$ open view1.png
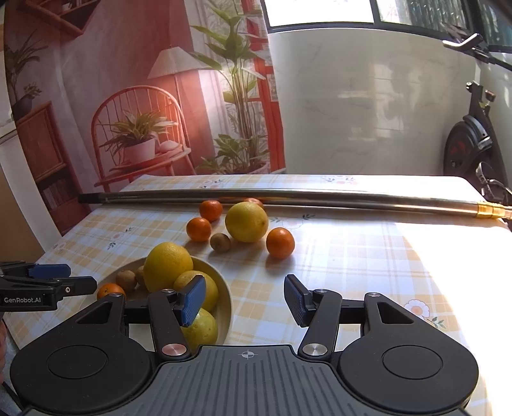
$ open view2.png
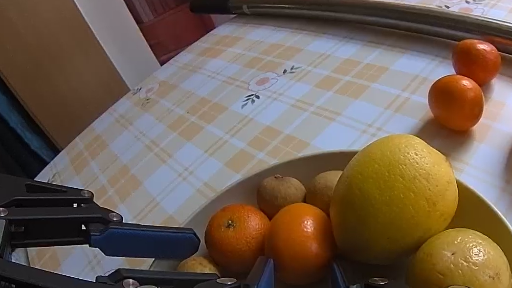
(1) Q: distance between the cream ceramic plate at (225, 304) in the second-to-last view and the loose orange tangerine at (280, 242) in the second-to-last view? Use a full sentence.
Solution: The distance of the cream ceramic plate at (225, 304) in the second-to-last view from the loose orange tangerine at (280, 242) in the second-to-last view is about 10.2 cm.
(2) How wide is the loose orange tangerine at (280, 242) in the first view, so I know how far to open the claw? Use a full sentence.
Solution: Edge to edge, the loose orange tangerine at (280, 242) in the first view spans 3.5 cm.
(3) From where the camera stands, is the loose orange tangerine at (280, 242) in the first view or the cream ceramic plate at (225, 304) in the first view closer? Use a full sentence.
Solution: The nearer to the camera, of the loose orange tangerine at (280, 242) in the first view and the cream ceramic plate at (225, 304) in the first view, is the cream ceramic plate.
